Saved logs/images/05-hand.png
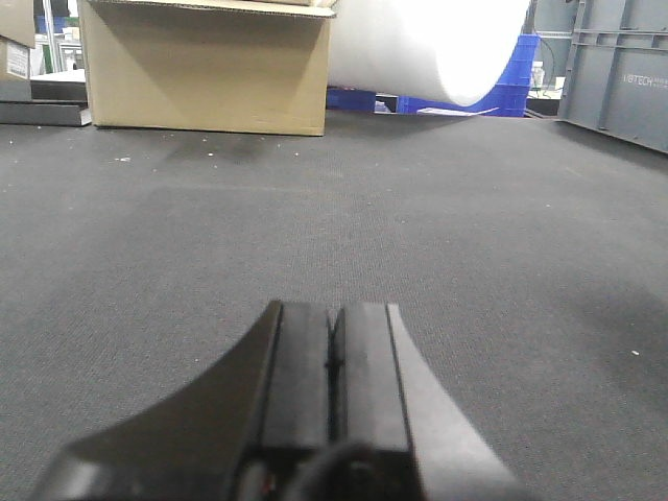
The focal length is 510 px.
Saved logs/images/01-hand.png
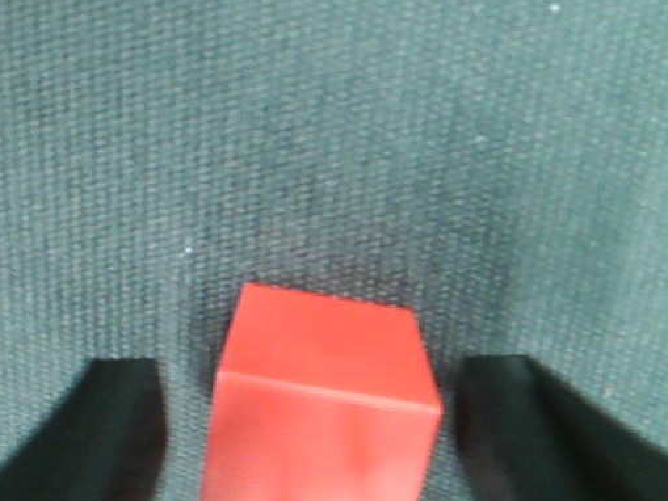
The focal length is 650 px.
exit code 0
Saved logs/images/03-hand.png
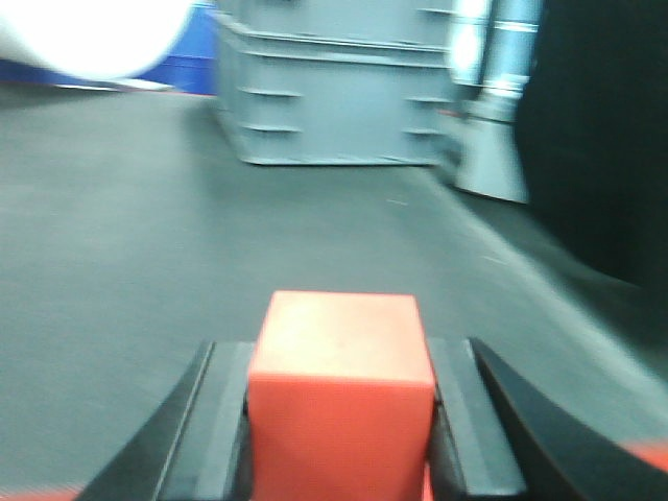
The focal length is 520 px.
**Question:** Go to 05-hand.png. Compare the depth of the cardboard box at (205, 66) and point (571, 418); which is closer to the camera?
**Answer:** point (571, 418)

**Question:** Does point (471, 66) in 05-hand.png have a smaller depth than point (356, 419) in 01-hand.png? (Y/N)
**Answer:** N.

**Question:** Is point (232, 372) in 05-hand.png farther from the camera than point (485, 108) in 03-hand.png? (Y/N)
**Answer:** N.

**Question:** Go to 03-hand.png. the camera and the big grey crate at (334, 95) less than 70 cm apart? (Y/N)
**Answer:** N.

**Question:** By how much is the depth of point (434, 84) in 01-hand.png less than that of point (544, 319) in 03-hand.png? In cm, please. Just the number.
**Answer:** 48.6

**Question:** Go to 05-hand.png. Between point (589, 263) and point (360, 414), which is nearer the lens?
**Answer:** point (360, 414)

